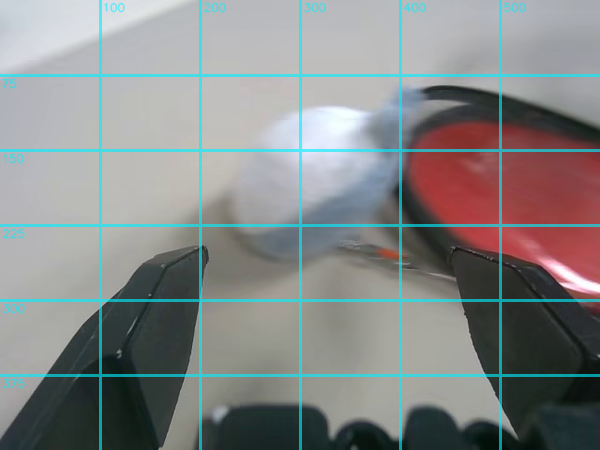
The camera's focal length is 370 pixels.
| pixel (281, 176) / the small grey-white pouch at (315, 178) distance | 0.6 inches |
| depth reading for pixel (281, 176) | 6.0 inches |
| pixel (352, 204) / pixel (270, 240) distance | 1.5 inches |
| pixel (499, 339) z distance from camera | 3.1 inches |
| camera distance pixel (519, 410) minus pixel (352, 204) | -3.3 inches |
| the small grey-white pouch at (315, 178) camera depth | 5.9 inches |
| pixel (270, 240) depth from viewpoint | 6.2 inches |
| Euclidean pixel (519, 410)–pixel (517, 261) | 1.2 inches |
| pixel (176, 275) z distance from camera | 3.2 inches |
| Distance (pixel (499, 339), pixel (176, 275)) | 2.8 inches |
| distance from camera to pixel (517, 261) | 3.1 inches |
